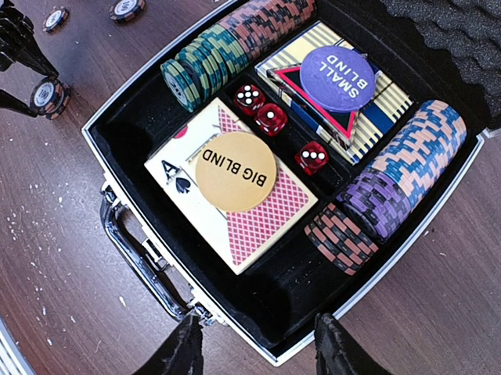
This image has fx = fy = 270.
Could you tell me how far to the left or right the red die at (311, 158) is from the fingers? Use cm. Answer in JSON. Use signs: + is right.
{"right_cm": 3.3}
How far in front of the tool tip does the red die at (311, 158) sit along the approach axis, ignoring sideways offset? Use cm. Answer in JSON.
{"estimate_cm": 8.8}
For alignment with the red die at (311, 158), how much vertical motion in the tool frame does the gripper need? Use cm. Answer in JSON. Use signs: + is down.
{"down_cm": -3.9}
